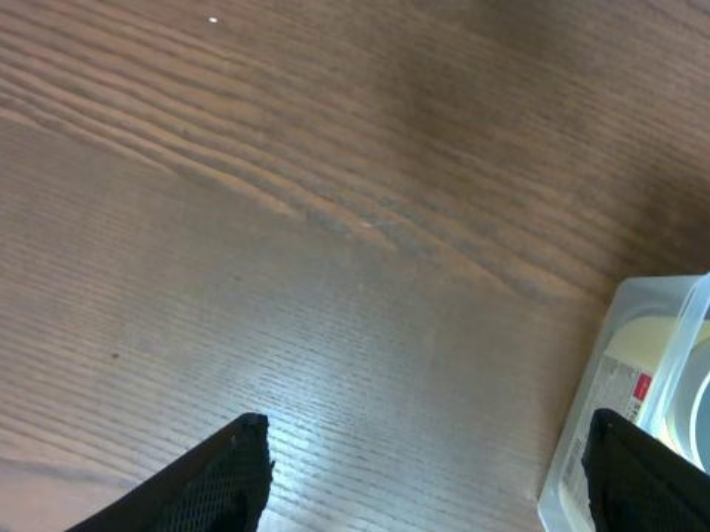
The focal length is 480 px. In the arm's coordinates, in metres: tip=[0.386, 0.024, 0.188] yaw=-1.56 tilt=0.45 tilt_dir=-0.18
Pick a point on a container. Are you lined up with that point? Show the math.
Container: at (669, 311)
Where the gripper would land: (385, 319)
Gap right in the image: about 0.132 m
Gap up in the image: about 0.013 m
Image right, in the arm's axes = (cos(yaw), sin(yaw)) = (cos(-1.56), sin(-1.56)) = (0.011, -1.000)
Image up, in the arm's axes = (-sin(yaw), cos(yaw)) = (1.000, 0.011)
Move = gap right * image right + gap up * image up = 0.132 * (0.011, -1.000) + 0.013 * (1.000, 0.011) = (0.014, -0.132) m
Goal = tip + move = (0.386, 0.024) + (0.014, -0.132) = (0.400, -0.108) m
Distance to move = sqrt(0.014^2 + (-0.132)^2) = 0.133 m
Lined up (within 0.02 m)? 0.133 >= 0.02, so no
